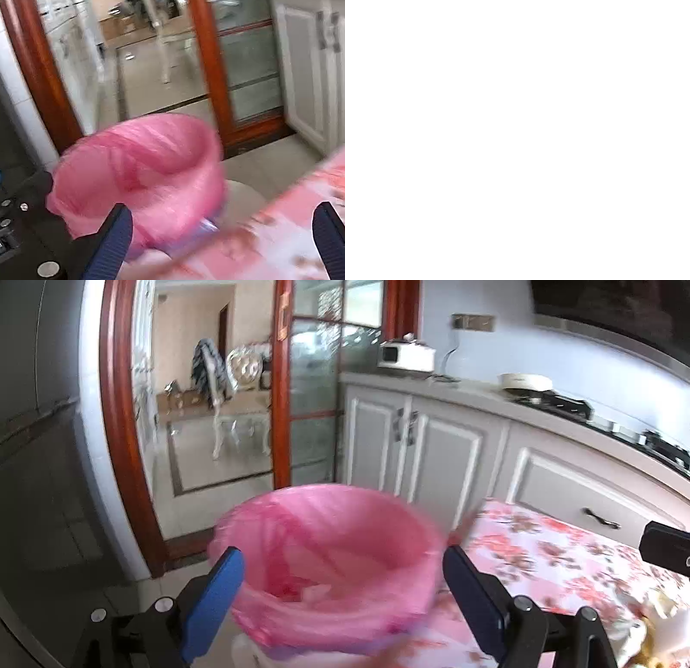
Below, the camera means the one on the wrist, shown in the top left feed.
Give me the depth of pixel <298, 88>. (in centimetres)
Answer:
Roughly 115.8 cm from the viewpoint.
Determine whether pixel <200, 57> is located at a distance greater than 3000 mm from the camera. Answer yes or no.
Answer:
No.
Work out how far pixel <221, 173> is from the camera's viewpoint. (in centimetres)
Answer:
Roughly 37.7 cm.
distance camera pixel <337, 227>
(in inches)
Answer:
Close to 3.6 in.
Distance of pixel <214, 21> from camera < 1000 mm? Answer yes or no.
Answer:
No.
